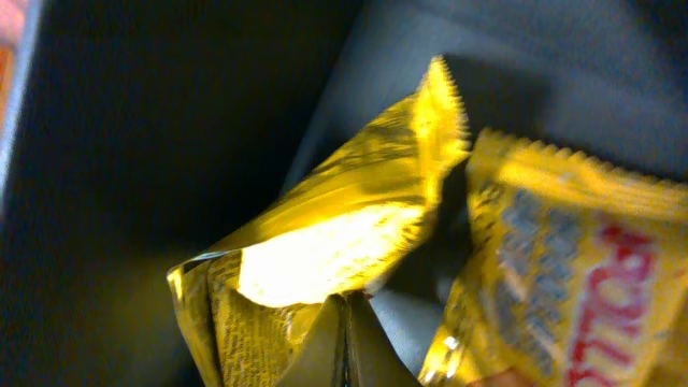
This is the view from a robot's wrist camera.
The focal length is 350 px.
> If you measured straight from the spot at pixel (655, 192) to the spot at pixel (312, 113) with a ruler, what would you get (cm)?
8.5 cm
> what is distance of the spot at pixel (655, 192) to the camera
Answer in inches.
2.8 in
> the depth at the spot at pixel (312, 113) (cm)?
10.8 cm
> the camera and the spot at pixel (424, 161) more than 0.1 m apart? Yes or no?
No
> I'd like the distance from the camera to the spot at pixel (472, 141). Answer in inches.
3.7 in
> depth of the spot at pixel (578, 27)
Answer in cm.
8.0 cm
